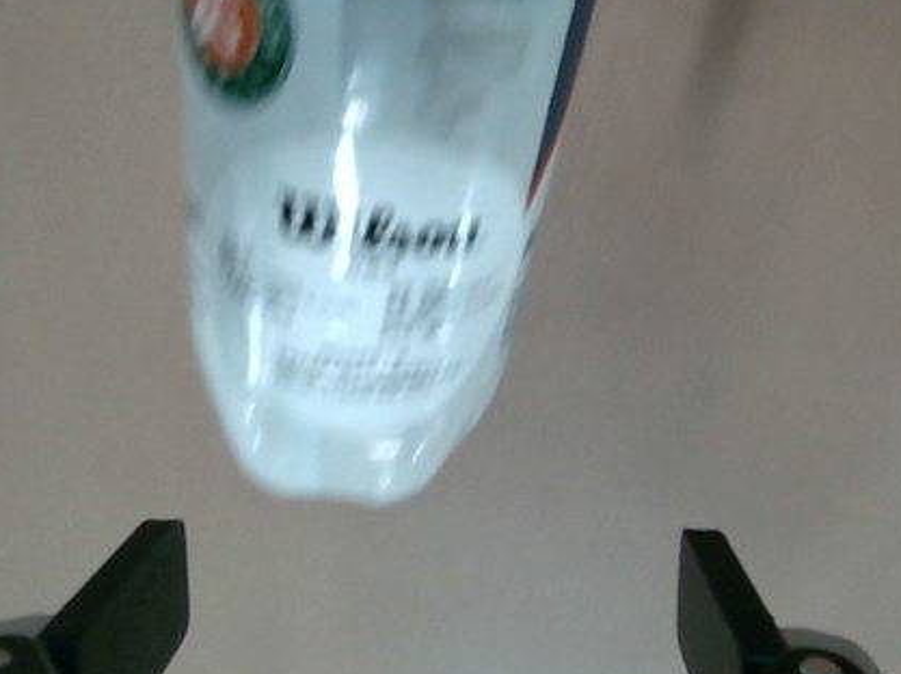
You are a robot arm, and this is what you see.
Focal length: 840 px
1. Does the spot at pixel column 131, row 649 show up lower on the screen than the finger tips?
Yes
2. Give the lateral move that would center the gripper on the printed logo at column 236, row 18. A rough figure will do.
Left by 3 cm
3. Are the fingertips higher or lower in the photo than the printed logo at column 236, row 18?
Lower
